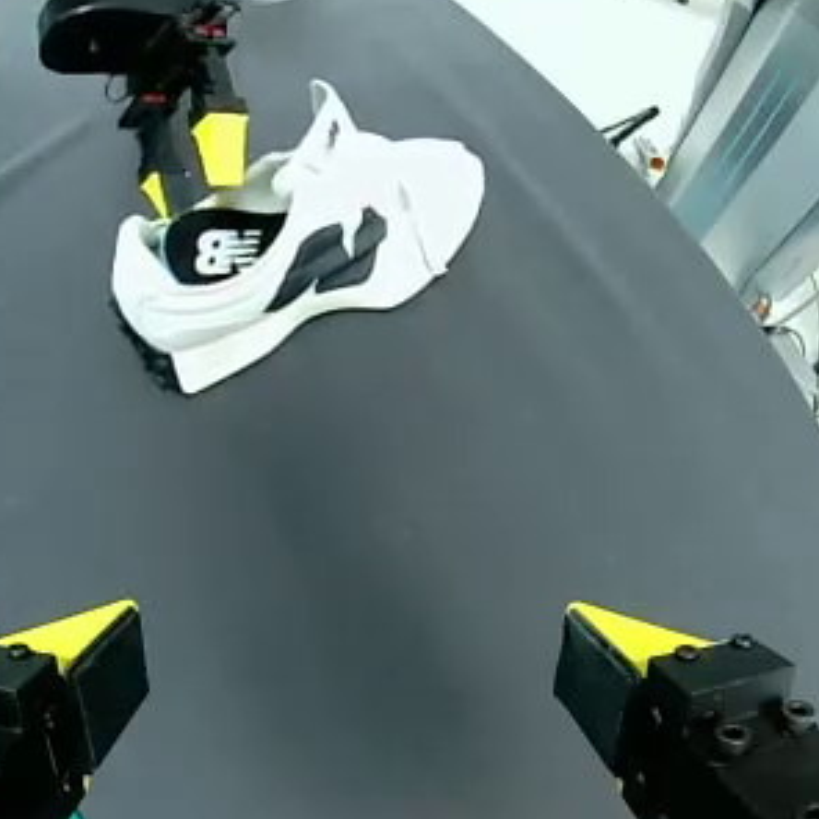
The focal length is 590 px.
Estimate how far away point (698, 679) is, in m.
0.068
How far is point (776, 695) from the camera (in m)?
0.063
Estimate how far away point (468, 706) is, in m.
0.314
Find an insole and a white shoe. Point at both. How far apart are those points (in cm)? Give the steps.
Insole: at (208, 242), depth ≈ 33.9 cm
White shoe: at (350, 219), depth ≈ 36.0 cm
Gap across the image ≈ 8.7 cm
Depth gap = 36.0 - 33.9 = 2.1 cm
Total distance = √(gap across the image² + depth gap²) = √(8.7² + 2.1²) = 8.9 cm
